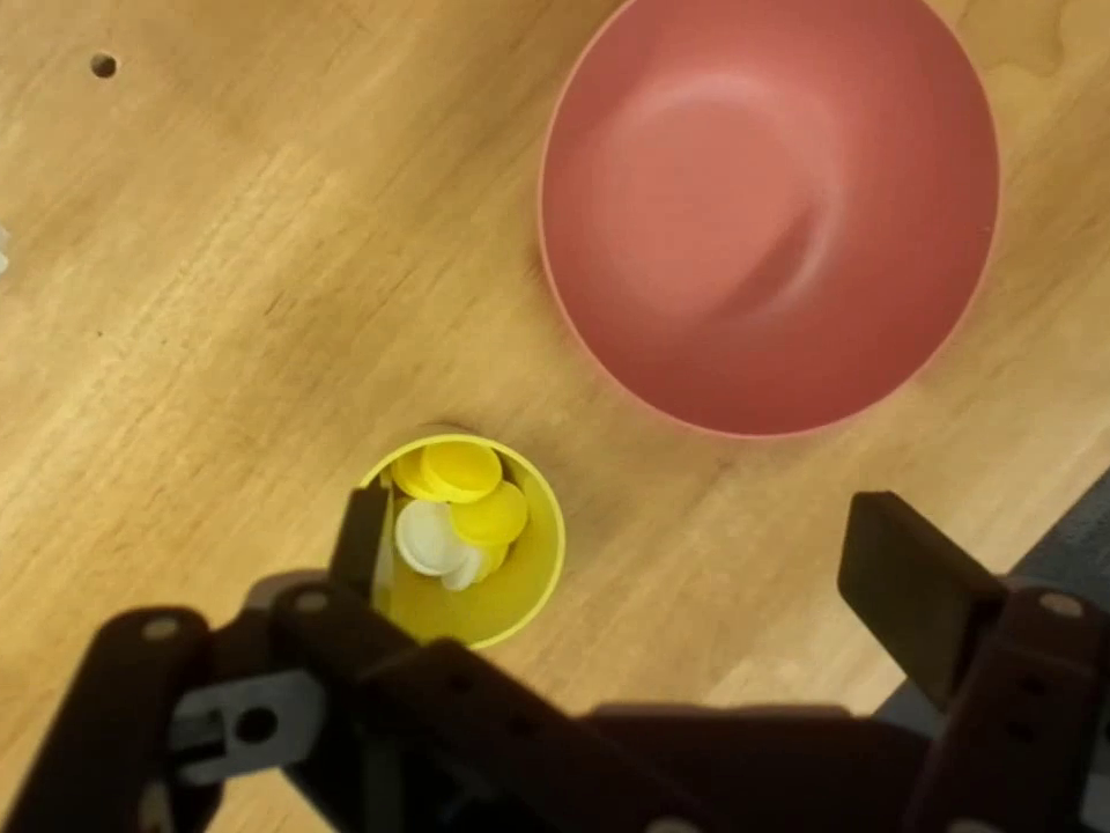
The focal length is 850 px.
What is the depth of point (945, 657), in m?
0.128
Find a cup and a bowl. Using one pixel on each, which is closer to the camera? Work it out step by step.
Cup: pixel (532, 584), depth ≈ 30.7 cm
Bowl: pixel (707, 197), depth ≈ 36.0 cm
Compare the depths: 30.7 < 36.0
Closer: cup
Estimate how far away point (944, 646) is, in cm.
12.9
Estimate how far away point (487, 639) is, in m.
0.296
